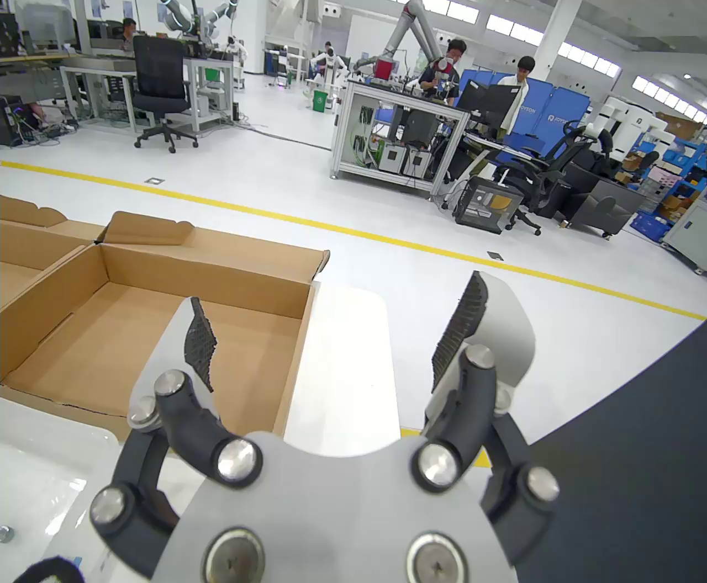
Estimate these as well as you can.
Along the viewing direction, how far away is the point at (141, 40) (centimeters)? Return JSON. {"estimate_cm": 236.0}
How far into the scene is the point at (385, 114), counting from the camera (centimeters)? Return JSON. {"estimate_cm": 297.2}
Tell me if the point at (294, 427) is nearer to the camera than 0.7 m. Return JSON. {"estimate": true}
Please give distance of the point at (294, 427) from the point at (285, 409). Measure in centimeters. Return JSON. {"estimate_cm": 7.1}
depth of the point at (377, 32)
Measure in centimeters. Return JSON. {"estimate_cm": 533.4}
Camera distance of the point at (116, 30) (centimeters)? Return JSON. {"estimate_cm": 334.0}
